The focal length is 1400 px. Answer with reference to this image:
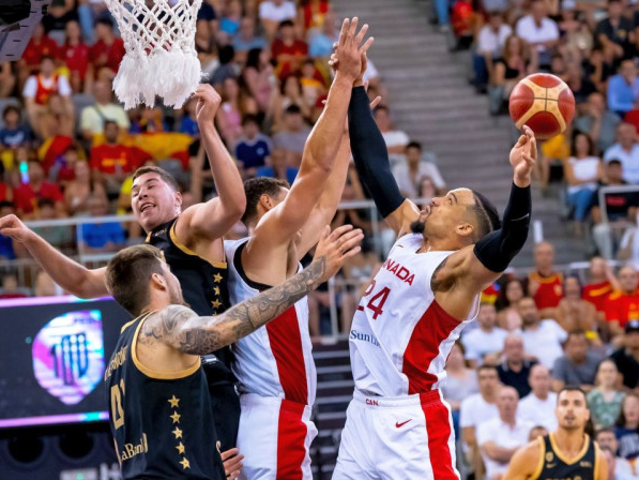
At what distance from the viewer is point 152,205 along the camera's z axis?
6998mm

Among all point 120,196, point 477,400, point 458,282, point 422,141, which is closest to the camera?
point 458,282

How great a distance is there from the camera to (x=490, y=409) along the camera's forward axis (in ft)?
40.6

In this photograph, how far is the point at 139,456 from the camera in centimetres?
577

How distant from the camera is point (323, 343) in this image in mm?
14008

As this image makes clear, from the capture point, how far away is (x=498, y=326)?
13755 mm

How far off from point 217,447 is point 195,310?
97cm

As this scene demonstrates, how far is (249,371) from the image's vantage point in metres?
6.90

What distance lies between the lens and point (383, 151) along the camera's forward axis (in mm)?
7182

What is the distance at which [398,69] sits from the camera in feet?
63.4

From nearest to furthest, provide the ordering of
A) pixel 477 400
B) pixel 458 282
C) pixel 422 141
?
pixel 458 282, pixel 477 400, pixel 422 141

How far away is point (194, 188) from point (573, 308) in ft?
13.8

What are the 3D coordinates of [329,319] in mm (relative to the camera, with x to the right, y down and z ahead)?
(98, 808, 14211)

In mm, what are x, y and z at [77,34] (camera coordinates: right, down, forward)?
(-2889, -2448, 16769)

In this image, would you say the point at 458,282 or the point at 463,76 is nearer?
the point at 458,282

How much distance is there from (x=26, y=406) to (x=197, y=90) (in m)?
5.57

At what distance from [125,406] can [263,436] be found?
115 centimetres

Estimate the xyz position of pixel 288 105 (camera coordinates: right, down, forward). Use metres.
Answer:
(-0.36, -1.57, 16.38)

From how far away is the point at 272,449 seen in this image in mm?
6783

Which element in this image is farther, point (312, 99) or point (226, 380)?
point (312, 99)

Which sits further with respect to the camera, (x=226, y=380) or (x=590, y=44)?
(x=590, y=44)

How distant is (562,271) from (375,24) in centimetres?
628

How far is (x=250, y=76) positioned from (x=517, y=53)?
144 inches
